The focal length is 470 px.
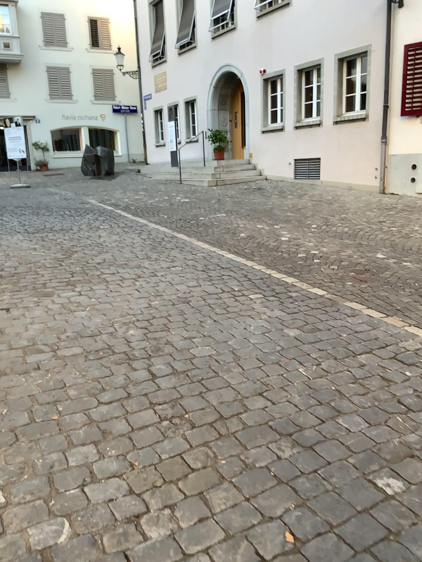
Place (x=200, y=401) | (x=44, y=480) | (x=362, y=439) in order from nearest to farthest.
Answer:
(x=44, y=480) < (x=362, y=439) < (x=200, y=401)

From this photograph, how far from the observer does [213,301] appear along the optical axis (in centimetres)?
410

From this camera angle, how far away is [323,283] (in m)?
4.72

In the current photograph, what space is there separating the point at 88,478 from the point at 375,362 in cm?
198

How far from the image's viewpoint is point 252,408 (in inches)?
96.3

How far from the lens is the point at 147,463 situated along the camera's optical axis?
6.56 feet

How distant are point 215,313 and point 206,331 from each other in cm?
38

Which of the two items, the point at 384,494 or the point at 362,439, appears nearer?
the point at 384,494

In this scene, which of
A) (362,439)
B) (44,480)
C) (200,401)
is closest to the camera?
(44,480)

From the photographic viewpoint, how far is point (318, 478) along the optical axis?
194 cm

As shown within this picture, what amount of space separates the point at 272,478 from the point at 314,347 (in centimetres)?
144

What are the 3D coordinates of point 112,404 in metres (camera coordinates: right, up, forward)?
(-0.50, -0.66, 2.42)

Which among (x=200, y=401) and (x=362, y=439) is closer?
(x=362, y=439)

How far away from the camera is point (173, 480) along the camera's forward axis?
1903 mm

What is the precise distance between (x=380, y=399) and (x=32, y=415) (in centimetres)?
183

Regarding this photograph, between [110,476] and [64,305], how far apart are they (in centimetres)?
212

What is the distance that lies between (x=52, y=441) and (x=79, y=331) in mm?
1259

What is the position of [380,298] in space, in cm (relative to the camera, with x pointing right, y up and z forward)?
(154, -22, 427)

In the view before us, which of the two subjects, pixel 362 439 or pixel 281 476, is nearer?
pixel 281 476

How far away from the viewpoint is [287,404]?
8.22 ft

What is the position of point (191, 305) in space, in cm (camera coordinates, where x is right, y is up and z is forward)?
(-16, -26, 397)

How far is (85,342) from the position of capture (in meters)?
3.12

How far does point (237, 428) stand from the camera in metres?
2.27
